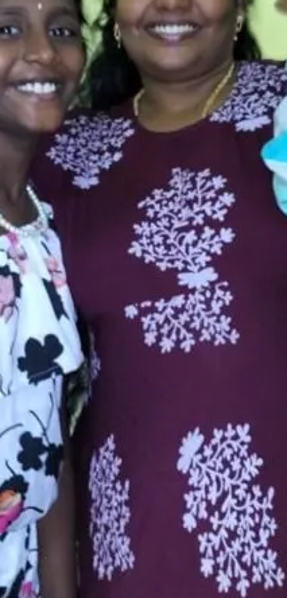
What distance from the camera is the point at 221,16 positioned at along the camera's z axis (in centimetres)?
133

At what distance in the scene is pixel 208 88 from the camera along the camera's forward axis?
1.38 m

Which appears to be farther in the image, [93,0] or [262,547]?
[93,0]

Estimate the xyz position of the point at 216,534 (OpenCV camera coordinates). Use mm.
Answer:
(81, 258, 1192)

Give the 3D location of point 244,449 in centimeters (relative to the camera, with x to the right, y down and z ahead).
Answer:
(11, 17, 120)

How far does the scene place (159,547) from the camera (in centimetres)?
121

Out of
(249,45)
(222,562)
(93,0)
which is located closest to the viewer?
(222,562)

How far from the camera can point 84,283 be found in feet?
4.21

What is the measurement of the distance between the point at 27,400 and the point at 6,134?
32 centimetres

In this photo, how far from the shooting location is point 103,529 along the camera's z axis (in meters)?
1.28

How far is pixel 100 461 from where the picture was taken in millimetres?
1300

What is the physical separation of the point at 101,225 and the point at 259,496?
371mm

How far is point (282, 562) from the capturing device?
1192mm

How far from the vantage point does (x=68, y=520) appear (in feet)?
4.34

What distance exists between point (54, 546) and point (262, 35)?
1.15 metres

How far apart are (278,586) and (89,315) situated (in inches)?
15.0

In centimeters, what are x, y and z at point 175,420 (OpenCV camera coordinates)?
(4, 14, 122)

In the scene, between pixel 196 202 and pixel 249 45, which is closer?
pixel 196 202

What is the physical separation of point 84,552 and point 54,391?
205mm

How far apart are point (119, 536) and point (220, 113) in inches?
20.9

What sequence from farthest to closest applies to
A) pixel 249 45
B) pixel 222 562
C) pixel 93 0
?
pixel 93 0 → pixel 249 45 → pixel 222 562

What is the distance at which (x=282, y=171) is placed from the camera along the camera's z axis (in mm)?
1171
